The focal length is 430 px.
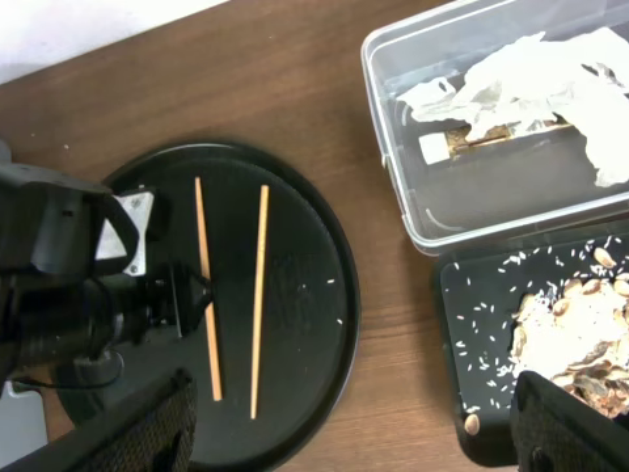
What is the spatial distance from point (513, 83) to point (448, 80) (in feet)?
0.203

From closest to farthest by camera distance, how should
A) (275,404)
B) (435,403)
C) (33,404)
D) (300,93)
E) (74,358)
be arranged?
(74,358), (435,403), (275,404), (300,93), (33,404)

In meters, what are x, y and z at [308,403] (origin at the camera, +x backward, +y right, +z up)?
(-0.427, -0.005, -0.167)

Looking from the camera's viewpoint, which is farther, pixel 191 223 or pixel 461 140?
pixel 191 223

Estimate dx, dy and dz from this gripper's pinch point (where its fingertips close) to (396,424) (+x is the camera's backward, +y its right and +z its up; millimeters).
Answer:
(-310, 71, -147)

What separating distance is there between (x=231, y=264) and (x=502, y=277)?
27.8 cm

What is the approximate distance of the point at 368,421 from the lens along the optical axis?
41.2cm

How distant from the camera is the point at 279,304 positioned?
447 millimetres

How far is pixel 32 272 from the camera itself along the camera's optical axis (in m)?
0.254

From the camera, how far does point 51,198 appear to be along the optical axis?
25.3cm

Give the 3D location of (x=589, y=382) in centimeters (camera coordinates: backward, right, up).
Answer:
(-34.3, 23.5, -12.5)

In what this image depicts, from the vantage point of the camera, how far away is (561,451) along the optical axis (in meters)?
0.070

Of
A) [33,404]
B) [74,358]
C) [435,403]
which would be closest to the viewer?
[74,358]

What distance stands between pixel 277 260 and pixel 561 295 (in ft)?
0.917

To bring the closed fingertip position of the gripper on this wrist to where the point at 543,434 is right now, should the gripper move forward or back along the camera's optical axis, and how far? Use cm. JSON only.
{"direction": "back", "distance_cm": 1.8}

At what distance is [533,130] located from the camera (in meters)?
0.364

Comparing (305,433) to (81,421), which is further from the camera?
(81,421)

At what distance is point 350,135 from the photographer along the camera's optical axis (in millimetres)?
453

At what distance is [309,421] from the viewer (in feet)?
1.384

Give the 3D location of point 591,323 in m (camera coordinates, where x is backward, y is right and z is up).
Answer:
(-0.360, 0.249, -0.078)

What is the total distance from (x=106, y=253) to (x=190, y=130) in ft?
0.842

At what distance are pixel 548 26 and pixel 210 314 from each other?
446mm

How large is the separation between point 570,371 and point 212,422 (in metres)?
0.354

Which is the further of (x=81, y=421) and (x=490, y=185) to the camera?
(x=81, y=421)

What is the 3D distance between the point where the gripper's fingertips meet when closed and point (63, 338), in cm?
25.1

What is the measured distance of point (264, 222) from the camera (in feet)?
1.517

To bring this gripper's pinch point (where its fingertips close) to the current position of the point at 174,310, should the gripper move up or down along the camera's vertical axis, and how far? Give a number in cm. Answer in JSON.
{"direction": "down", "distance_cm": 2.5}
